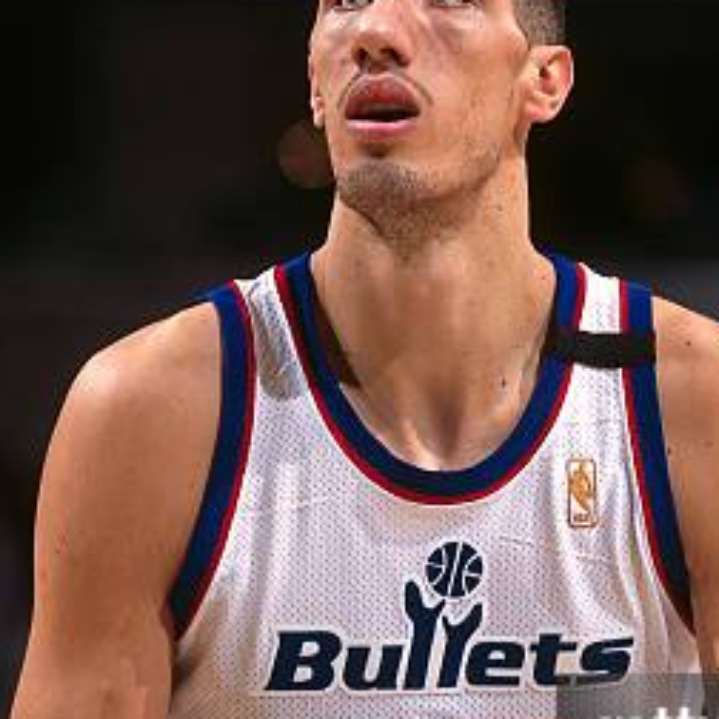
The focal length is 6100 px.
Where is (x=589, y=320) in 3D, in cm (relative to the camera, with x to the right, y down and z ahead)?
(26, -4, 689)

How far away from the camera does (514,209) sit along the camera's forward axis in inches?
269

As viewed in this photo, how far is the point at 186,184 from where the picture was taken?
89.0ft

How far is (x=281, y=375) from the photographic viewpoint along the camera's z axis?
6.76 metres

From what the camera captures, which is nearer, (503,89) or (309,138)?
(503,89)

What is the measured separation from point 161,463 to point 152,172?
20.7 metres

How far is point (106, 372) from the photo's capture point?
21.5 ft

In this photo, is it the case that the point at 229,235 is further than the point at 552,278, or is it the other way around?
the point at 229,235

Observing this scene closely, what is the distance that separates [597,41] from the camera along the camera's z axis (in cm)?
2785

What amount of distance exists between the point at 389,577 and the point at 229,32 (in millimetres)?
20750

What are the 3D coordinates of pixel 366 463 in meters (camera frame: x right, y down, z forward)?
(0.01, 0.11, 6.68)

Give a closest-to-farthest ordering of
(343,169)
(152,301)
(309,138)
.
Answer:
1. (343,169)
2. (309,138)
3. (152,301)

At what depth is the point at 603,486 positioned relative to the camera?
6704 millimetres

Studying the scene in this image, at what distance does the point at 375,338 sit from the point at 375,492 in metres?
0.21

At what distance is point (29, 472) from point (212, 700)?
15177 millimetres

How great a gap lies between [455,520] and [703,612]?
0.95 feet

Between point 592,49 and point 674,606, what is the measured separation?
21.2 metres

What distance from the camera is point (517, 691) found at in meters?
6.67

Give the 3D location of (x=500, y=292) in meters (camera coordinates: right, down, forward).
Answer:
(0.16, -0.07, 6.82)

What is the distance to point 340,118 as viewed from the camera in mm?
6604

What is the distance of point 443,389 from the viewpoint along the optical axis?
6.79 metres

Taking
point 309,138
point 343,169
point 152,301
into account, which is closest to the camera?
point 343,169

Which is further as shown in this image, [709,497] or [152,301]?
[152,301]
